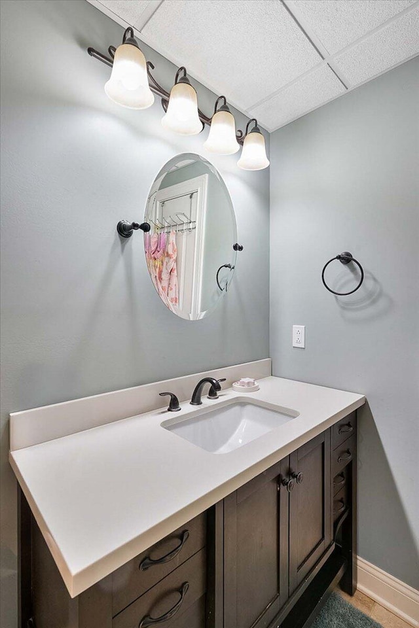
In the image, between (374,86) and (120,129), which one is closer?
(120,129)

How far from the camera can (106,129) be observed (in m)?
1.13

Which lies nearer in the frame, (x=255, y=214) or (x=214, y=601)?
(x=214, y=601)

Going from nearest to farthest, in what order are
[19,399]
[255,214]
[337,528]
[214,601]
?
[214,601] < [19,399] < [337,528] < [255,214]

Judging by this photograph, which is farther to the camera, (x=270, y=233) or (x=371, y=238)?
(x=270, y=233)

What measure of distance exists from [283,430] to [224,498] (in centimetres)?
33

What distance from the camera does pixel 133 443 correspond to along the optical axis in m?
0.98

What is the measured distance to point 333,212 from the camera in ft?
5.24

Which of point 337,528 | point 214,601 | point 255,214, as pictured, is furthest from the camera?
point 255,214

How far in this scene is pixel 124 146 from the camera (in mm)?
1190

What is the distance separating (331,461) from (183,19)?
1817mm

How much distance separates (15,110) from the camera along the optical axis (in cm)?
94

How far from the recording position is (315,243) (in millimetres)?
1668

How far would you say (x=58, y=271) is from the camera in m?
1.03

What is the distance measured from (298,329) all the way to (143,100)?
4.23ft

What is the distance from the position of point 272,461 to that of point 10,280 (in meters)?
0.95

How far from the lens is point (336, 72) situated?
140 centimetres

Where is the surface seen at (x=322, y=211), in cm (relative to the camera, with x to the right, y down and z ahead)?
(60, -54, 164)

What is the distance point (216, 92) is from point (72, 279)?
1189 mm

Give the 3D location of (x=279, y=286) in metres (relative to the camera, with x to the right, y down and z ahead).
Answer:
(0.42, -0.16, 1.83)

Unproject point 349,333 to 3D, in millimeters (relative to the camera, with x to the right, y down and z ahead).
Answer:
(696, 99, 1541)

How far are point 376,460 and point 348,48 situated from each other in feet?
5.90

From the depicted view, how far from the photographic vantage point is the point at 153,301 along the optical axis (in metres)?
1.30
